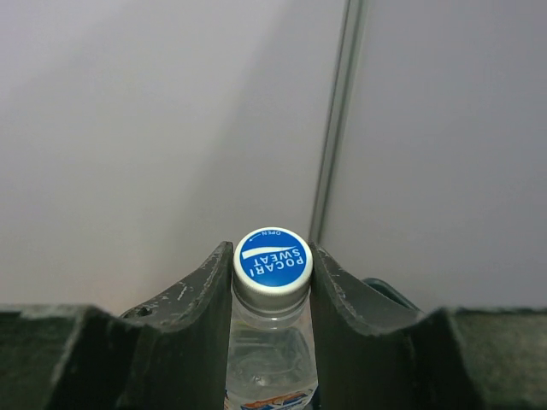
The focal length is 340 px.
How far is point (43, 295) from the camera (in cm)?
64.4
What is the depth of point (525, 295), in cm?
35.4
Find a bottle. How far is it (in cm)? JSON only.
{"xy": [270, 371], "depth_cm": 15.4}
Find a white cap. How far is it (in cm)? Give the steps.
Location: (272, 256)
Edges: (273, 227), (273, 315)
Size in pixels = 315 - 227 = 88 px
Real size ~ 3.4 cm
Distance from the camera = focal length * real size / size in pixels = 340 * 3.4 / 88 = 13.1 cm
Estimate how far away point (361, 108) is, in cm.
59.8
